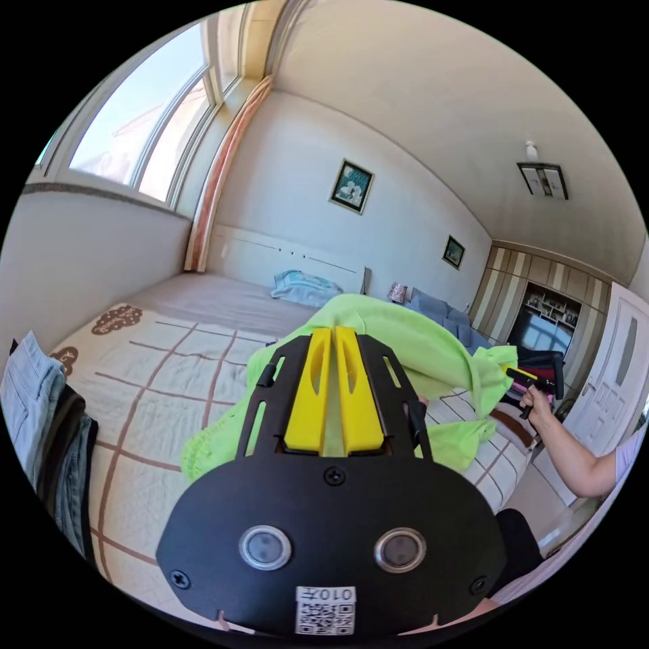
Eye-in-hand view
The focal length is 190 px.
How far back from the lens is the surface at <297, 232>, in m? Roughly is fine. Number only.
2.1
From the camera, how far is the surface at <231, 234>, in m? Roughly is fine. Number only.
1.8
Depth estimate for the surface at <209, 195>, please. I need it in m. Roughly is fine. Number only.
1.3
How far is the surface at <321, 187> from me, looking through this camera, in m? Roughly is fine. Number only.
2.0
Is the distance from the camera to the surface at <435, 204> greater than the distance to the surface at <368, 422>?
yes
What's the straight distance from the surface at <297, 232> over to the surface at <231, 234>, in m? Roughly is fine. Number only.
0.8
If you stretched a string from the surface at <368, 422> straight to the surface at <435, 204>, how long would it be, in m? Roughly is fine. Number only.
3.7
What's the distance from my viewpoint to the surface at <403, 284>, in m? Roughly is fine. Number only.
2.7
